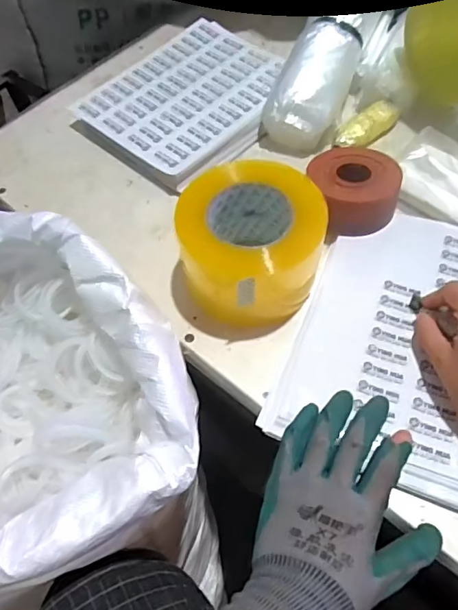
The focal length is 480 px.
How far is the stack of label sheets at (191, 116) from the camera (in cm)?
64.5
